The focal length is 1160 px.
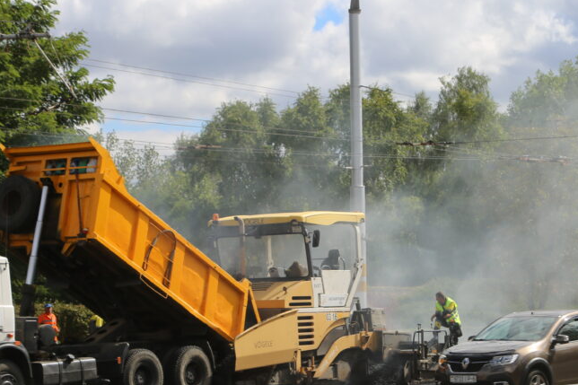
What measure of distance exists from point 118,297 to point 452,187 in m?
33.7

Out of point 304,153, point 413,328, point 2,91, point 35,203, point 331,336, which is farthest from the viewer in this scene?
point 304,153

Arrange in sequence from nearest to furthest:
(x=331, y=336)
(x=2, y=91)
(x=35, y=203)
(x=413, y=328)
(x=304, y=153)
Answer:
1. (x=35, y=203)
2. (x=331, y=336)
3. (x=2, y=91)
4. (x=413, y=328)
5. (x=304, y=153)

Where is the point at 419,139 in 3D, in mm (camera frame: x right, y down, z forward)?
(7822, -3179, 69554)

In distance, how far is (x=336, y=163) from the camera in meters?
69.3

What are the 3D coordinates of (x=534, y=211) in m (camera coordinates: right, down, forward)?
(9.25, 0.70, 43.39)

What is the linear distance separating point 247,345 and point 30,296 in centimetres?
410

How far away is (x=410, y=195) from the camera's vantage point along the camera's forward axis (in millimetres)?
66714

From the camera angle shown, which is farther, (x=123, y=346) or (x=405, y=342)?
(x=405, y=342)

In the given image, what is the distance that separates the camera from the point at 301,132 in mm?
74391

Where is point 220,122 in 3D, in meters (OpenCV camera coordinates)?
(-4.56, -4.67, 78.73)

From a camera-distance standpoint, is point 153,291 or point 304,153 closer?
point 153,291

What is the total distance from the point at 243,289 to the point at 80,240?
3.75 m

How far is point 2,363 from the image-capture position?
17.8 metres

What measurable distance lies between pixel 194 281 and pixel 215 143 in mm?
59669

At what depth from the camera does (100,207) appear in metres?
18.5

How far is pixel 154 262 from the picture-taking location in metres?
19.5

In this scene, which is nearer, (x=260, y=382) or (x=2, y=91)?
(x=260, y=382)

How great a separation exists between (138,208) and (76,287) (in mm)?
1946

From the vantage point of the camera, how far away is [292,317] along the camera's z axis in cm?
2143

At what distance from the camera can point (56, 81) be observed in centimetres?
2944

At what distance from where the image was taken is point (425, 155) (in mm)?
60860

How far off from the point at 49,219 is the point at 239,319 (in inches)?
161
